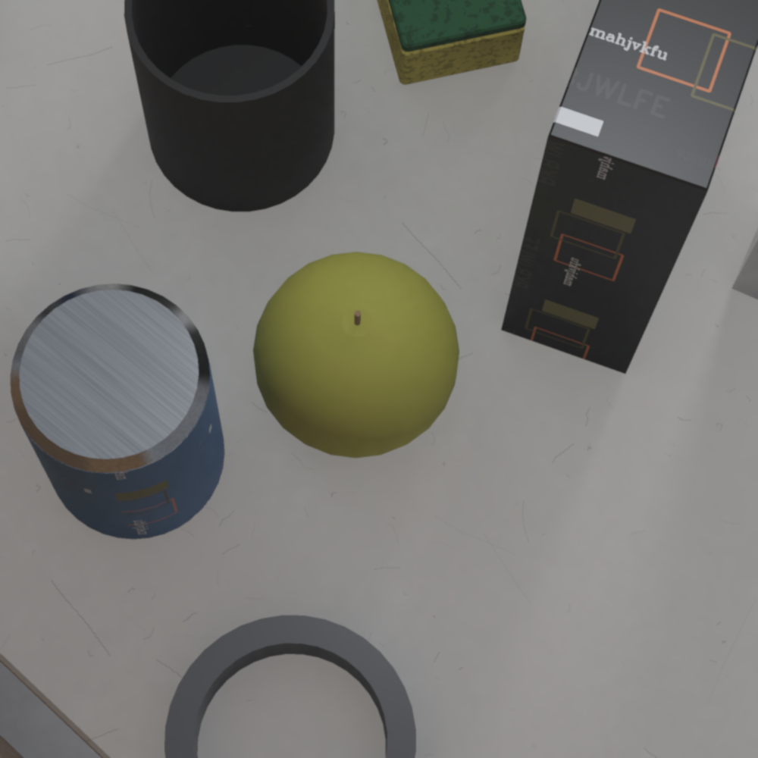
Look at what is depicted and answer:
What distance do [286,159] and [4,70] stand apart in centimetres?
14.9

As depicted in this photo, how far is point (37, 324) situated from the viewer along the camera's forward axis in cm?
72.1

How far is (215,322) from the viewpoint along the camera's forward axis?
0.839 metres

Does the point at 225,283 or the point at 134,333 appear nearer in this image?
the point at 134,333

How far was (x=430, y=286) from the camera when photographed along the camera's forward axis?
786mm

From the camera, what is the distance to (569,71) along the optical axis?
88.1 cm

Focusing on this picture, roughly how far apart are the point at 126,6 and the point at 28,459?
19.4 cm

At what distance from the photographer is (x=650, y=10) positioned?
673 millimetres

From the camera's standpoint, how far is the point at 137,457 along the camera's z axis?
2.315 feet

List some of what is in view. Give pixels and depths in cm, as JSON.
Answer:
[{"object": "can", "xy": [120, 409], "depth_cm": 71.0}]

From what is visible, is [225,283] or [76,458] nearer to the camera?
[76,458]

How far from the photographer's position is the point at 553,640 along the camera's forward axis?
79.8 cm

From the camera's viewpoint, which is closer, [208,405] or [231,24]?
[208,405]

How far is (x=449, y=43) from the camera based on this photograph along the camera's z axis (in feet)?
2.787

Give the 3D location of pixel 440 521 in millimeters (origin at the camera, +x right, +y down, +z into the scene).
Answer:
(26, 60, 813)

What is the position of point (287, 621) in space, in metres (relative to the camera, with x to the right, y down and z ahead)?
(-0.036, 0.097, 0.774)

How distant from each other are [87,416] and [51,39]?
0.244m

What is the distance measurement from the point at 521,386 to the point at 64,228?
212mm
